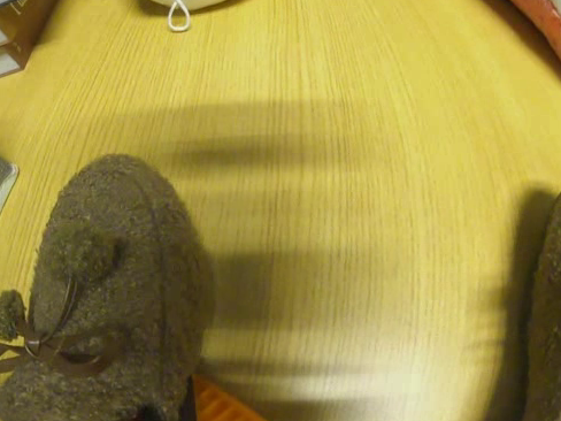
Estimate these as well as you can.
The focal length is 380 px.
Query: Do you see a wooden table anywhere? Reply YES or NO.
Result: YES
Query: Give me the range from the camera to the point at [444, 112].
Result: About 0.233 m.
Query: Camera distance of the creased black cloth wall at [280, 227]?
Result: I don't see a creased black cloth wall.
